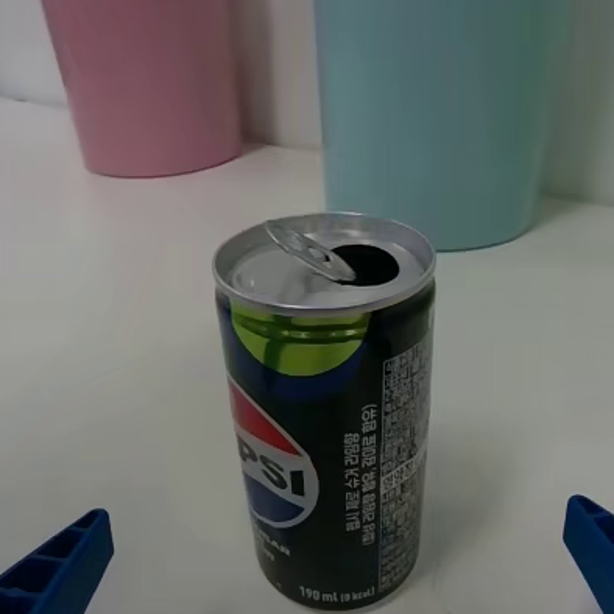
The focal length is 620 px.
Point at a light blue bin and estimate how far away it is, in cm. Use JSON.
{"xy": [441, 8], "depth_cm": 31.4}
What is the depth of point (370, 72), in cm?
34.5
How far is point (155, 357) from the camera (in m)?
0.298
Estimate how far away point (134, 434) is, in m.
0.251
